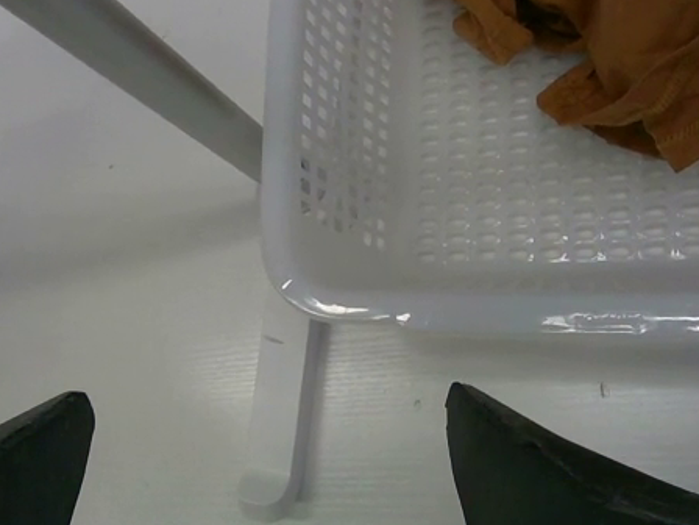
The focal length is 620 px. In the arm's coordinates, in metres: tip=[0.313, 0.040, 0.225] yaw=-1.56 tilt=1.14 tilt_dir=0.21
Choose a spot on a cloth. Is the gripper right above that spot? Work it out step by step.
Cloth: pixel (676, 21)
Where the gripper would land: (431, 432)
Gap right in the picture ≈ 0.125 m
Gap up in the picture ≈ 0.159 m
Picture right, in the arm's axes = (cos(yaw), sin(yaw)) = (cos(-1.56), sin(-1.56)) = (0.011, -1.000)
Picture up, in the arm's axes = (-sin(yaw), cos(yaw)) = (1.000, 0.011)
Move = gap right * picture right + gap up * picture up = 0.125 * (0.011, -1.000) + 0.159 * (1.000, 0.011) = (0.160, -0.123) m
Target = tip + move = (0.313, 0.040) + (0.160, -0.123) = (0.473, -0.083) m
Distance to move = sqrt(0.160^2 + (-0.123)^2) = 0.202 m
Lined up (within 0.02 m)? 0.202 >= 0.02, so no
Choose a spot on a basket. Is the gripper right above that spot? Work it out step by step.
Basket: pixel (429, 203)
Where the gripper would land: (431, 432)
Gap right in the picture ≈ 0.008 m
Gap up in the picture ≈ 0.128 m
Picture right, in the arm's axes = (cos(yaw), sin(yaw)) = (cos(-1.56), sin(-1.56)) = (0.011, -1.000)
Picture up, in the arm's axes = (-sin(yaw), cos(yaw)) = (1.000, 0.011)
Move = gap right * picture right + gap up * picture up = 0.008 * (0.011, -1.000) + 0.128 * (1.000, 0.011) = (0.128, -0.007) m
Target = tip + move = (0.313, 0.040) + (0.128, -0.007) = (0.441, 0.033) m
Distance to move = sqrt(0.128^2 + (-0.007)^2) = 0.128 m
Lined up (within 0.02 m)? 0.128 >= 0.02, so no
